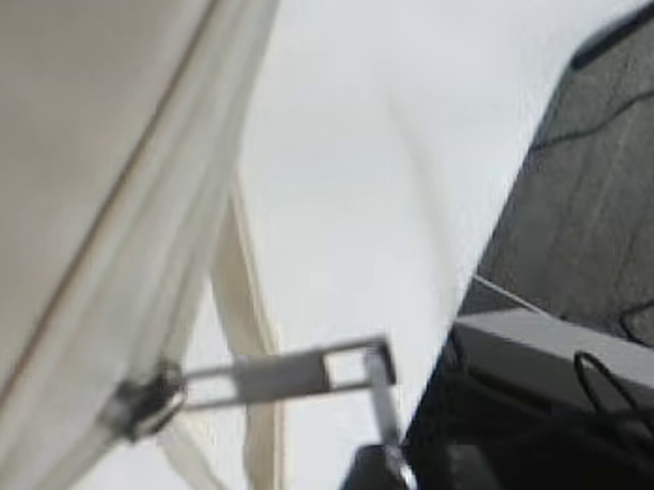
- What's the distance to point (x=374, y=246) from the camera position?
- 278 millimetres
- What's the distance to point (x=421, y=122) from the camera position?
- 288 millimetres
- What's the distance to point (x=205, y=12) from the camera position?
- 252 millimetres
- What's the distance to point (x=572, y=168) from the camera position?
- 1315 millimetres
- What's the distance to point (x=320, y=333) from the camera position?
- 270 millimetres
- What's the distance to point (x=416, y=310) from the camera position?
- 279 millimetres
